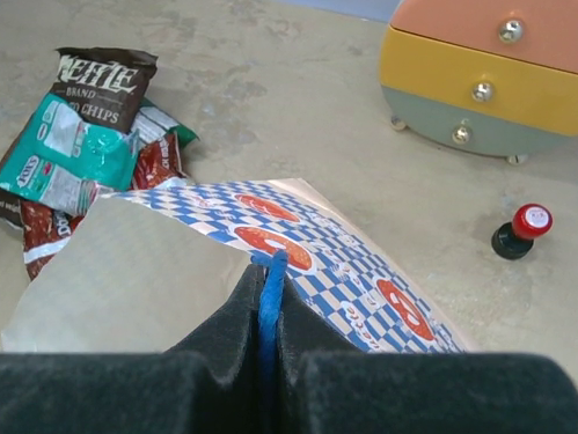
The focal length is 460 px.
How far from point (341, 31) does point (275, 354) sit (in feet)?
2.329

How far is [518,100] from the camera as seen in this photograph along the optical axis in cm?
47.5

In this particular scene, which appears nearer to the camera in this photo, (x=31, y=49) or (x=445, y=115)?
(x=445, y=115)

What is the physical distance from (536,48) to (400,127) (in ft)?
0.698

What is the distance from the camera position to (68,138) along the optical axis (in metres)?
0.542

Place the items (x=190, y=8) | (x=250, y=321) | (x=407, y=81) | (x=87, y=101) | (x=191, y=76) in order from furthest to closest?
(x=190, y=8)
(x=191, y=76)
(x=87, y=101)
(x=407, y=81)
(x=250, y=321)

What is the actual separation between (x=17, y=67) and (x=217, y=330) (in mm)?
799

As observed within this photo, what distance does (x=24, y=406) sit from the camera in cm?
3.0

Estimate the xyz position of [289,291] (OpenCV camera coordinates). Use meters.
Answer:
(0.000, 0.019, 0.115)

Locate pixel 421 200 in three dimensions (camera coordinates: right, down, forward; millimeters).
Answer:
(164, -20, 576)

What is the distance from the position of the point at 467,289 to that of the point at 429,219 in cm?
9.5

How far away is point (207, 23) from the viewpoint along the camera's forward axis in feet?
2.403

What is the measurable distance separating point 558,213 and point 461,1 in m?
0.294

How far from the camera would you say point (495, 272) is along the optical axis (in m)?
0.533

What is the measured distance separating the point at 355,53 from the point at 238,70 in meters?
0.177

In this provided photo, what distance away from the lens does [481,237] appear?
1.809 feet

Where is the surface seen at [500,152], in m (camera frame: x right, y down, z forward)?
(0.257, -0.079, 0.562)

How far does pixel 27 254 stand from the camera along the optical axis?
524mm

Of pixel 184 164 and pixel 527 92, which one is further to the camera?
pixel 184 164

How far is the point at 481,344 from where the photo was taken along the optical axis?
498mm

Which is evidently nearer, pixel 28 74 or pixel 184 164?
pixel 184 164

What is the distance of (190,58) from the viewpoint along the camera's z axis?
2.300 ft

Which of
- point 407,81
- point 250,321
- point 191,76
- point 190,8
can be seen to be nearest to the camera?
point 250,321
